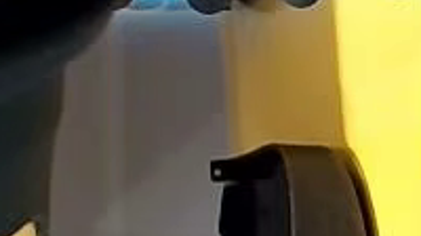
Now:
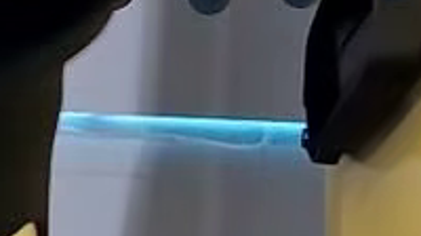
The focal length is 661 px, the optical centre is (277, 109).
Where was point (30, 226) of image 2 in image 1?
on the gripper
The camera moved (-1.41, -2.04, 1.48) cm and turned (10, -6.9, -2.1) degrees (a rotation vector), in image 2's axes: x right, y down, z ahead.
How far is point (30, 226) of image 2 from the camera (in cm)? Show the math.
Match in image 1: it moves with the camera, so can't triangulate
Estimated depth: about 7.1 cm
